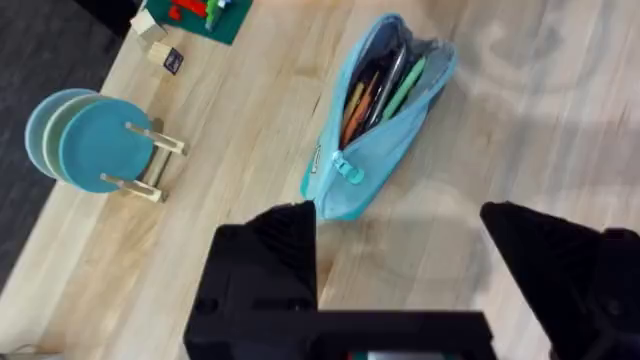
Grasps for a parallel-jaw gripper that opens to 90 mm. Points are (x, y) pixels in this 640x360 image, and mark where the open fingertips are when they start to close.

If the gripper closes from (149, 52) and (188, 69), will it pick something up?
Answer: Yes

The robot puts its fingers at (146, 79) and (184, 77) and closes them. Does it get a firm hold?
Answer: No

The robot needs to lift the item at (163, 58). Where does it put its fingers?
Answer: [[151, 70], [186, 48]]

